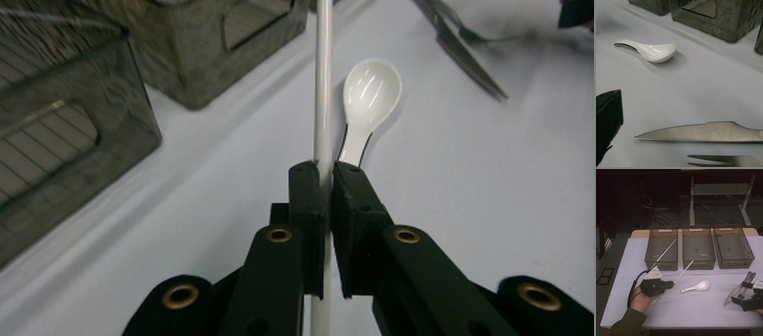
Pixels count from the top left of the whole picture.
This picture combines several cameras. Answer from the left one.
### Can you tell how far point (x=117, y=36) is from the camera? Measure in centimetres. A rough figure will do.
about 14 centimetres

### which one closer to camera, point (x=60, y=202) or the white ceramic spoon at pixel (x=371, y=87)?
point (x=60, y=202)

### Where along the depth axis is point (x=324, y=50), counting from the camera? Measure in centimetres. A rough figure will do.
about 13 centimetres

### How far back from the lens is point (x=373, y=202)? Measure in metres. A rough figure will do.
about 0.08 metres

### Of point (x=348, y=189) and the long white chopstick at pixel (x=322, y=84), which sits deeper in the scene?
the long white chopstick at pixel (x=322, y=84)

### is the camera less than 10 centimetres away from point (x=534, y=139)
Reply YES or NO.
NO

